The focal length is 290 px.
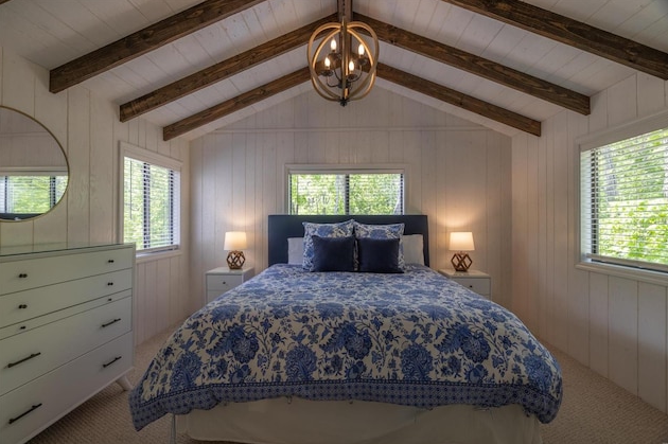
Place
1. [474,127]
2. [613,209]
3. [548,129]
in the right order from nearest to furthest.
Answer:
[613,209] < [548,129] < [474,127]

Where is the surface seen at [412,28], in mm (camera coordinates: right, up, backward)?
(701, 1720, -2575)

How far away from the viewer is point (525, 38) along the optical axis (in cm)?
223

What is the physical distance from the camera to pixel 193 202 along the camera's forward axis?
3895 mm

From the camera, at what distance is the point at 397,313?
5.31ft

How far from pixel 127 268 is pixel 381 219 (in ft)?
8.55

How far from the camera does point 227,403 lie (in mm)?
1611

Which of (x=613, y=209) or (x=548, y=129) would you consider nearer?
(x=613, y=209)

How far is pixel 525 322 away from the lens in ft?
11.3

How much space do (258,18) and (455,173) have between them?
2772mm

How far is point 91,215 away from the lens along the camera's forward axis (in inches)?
97.5

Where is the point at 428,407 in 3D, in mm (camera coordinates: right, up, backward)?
(482, -941, -1477)

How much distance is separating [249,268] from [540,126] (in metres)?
3.71

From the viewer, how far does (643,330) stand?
206cm

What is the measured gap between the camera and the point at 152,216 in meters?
3.34

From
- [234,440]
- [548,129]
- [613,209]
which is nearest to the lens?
[234,440]

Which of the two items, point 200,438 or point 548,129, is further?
point 548,129

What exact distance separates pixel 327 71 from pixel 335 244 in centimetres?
153

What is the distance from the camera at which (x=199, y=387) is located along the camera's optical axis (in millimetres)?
1492

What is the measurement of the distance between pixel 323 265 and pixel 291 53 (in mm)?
2219

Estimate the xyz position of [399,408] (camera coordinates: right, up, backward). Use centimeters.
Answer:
(35, -101, -157)

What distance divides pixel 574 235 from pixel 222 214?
3909 mm

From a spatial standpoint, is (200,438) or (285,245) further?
(285,245)
